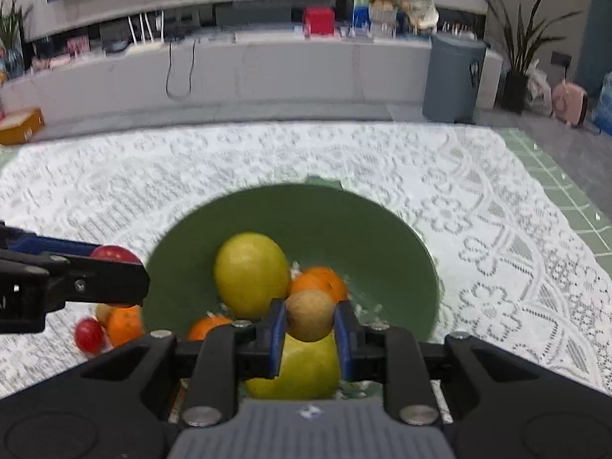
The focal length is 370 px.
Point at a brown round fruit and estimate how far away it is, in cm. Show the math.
Position in the image: (310, 315)
Opposite edges: (309, 289), (312, 342)
Apparent span = √((312 − 309)² + (342 − 289)²) = 53 px
Physical span ≈ 2.1 cm
Depth = focal length × physical span / apparent span = 370 × 2.1 / 53 = 14.7 cm
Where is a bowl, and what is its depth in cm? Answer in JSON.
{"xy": [366, 214], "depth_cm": 29.0}
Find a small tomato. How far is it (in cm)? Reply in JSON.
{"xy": [89, 335], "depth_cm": 25.0}
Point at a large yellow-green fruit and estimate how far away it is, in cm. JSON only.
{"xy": [307, 371], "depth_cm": 20.1}
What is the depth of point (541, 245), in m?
0.362
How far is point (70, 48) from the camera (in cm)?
161.3
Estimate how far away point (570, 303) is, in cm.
29.8
